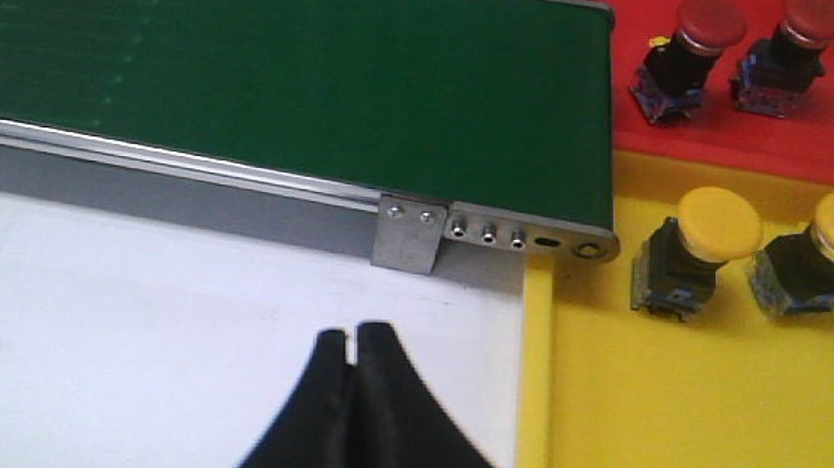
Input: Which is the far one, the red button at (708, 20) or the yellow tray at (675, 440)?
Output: red button
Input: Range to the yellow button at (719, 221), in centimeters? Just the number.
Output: 33.7
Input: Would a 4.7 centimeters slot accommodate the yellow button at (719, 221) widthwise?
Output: Yep
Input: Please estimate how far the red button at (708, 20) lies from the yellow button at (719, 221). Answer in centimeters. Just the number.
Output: 13.3
